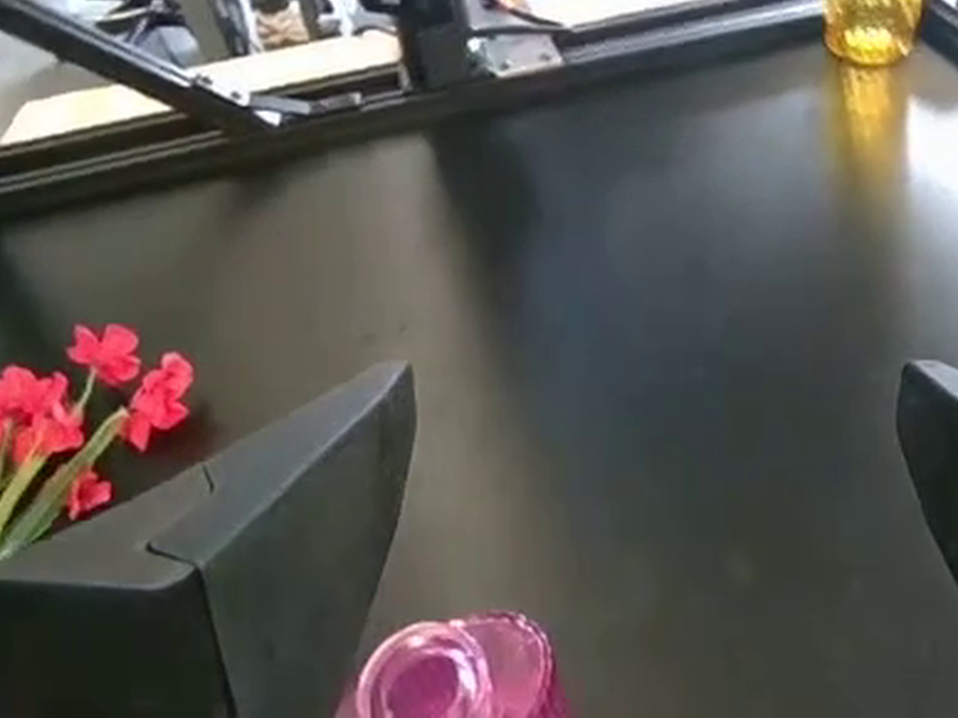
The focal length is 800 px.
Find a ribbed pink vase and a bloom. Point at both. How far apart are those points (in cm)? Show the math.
Ribbed pink vase: pixel (465, 667), depth ≈ 21.0 cm
Bloom: pixel (107, 351), depth ≈ 39.6 cm
Difference across the image ≈ 21.9 cm
Depth difference = 39.6 - 21.0 = 18.6 cm
Straight-line distance = √(difference across the image² + depth difference²) = √(21.9² + 18.6²) = 28.7 cm
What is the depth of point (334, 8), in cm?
273.7
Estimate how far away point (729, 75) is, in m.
0.595
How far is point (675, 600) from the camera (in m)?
0.296
